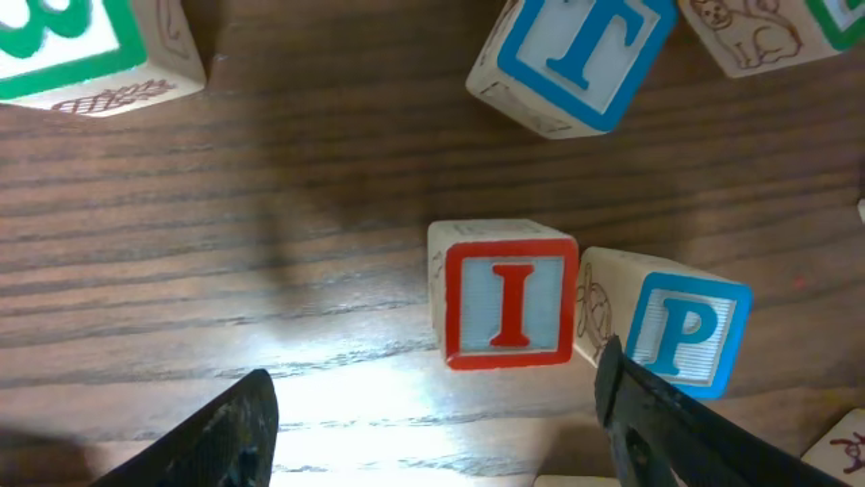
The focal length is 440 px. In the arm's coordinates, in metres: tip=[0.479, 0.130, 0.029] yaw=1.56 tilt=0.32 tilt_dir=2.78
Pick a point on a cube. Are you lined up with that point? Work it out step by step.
Cube: pixel (503, 261)
Where the gripper would land: (415, 346)
Error right in the image ~ 0.017 m
Error up in the image ~ 0.031 m
Image right, in the arm's axes = (cos(yaw), sin(yaw)) = (cos(1.56), sin(1.56)) = (0.011, 1.000)
Image up, in the arm's axes = (-sin(yaw), cos(yaw)) = (-1.000, 0.011)
Move = error right * image right + error up * image up = 0.017 * (0.011, 1.000) + 0.031 * (-1.000, 0.011) = (-0.031, 0.017) m
Goal = tip + move = (0.479, 0.130) + (-0.031, 0.017) = (0.448, 0.147) m
Distance to move = sqrt((-0.031)**2 + 0.017**2) = 0.035 m
Lined up (within 0.02 m)? 0.035 >= 0.02, so no
